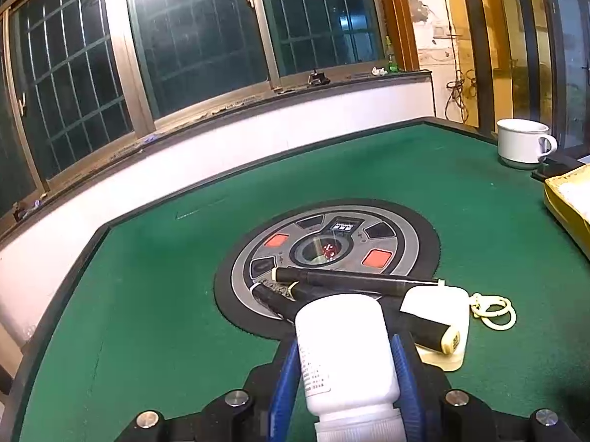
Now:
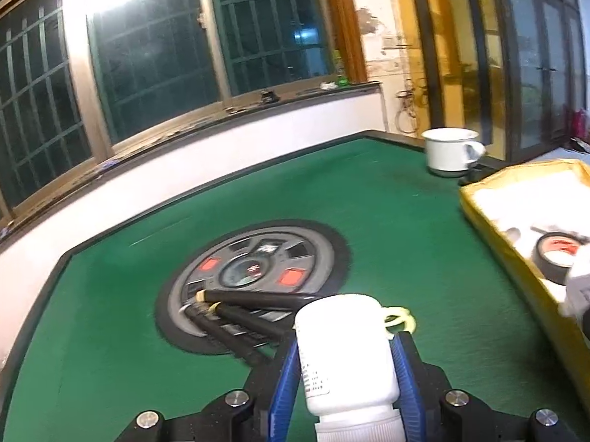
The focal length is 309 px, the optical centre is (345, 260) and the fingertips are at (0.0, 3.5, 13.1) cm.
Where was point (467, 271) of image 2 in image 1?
[556, 263]
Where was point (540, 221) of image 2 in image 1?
out of view
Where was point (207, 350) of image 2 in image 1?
[285, 335]
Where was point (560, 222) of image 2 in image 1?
out of view
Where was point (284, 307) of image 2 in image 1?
[373, 290]
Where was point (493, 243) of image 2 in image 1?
[579, 236]
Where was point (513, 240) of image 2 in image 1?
out of view
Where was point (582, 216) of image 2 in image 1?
out of view
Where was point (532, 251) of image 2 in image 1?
out of view
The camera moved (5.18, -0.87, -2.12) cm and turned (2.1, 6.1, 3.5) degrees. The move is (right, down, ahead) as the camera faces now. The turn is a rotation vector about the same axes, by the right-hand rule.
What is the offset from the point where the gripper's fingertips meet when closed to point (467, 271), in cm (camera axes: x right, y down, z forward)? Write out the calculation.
Same point in image 1: (556, 263)
Lens distortion: too large to triangulate
Depth ≈ 26.8 cm
Right of the camera ≈ 11.2 cm
Down from the camera ≈ 0.9 cm
From the fingertips = (right, down, depth) - fingertips = (11.2, 0.9, 26.8) - (0.0, 3.5, 13.1) = (11.2, -2.6, 13.7) cm
Between the fingers? no
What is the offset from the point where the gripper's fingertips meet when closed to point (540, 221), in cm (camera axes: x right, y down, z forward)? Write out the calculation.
Same point in image 1: out of view, so can't triangulate
Depth ≈ 27.2 cm
Right of the camera ≈ 20.3 cm
Down from the camera ≈ -4.1 cm
From the fingertips = (right, down, depth) - fingertips = (20.3, -4.1, 27.2) - (0.0, 3.5, 13.1) = (20.3, -7.6, 14.1) cm
Between the fingers? no
